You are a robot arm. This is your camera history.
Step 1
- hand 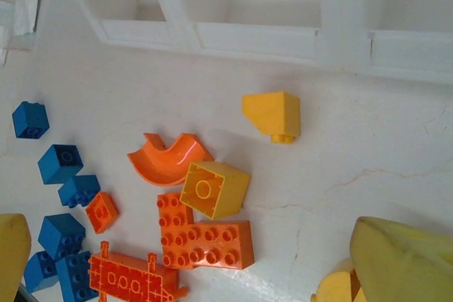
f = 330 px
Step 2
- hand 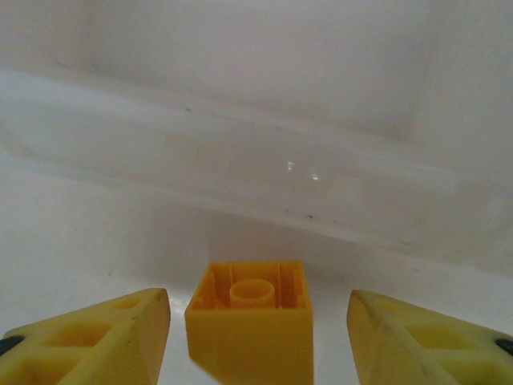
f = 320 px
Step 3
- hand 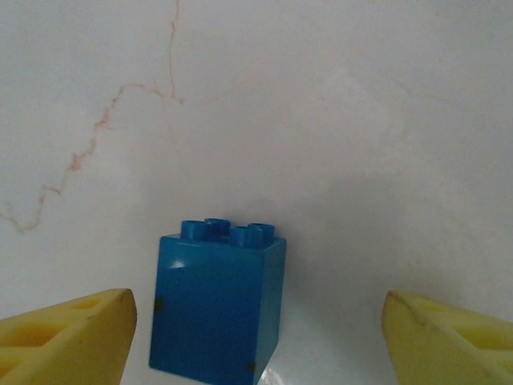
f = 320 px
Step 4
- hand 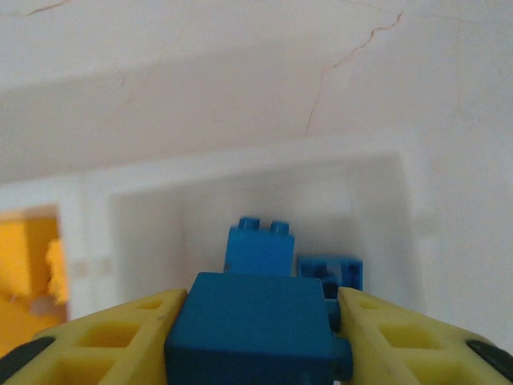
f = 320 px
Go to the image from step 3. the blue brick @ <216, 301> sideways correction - 0.5 inches to the left.
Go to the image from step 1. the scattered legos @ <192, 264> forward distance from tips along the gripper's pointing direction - 4.5 inches.
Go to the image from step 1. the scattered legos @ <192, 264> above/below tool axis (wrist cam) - 6.2 inches down.
